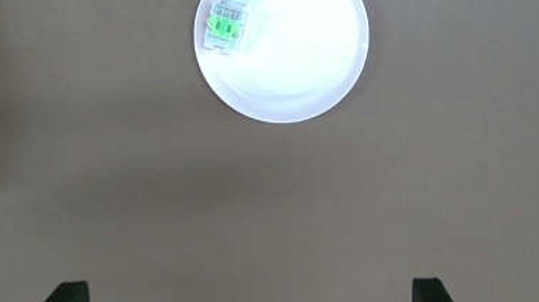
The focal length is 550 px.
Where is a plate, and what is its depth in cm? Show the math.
Pixel: (299, 59)
Opposite edges: (194, 35), (368, 35)
Apparent size = 368 - 194 = 174 px
Physical size ≈ 18.5 cm
Depth = focal length · physical size / apparent size = 550 · 18.5 / 174 = 58.5 cm
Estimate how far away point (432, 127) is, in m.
0.601
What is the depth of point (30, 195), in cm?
62.1
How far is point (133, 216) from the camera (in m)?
0.622
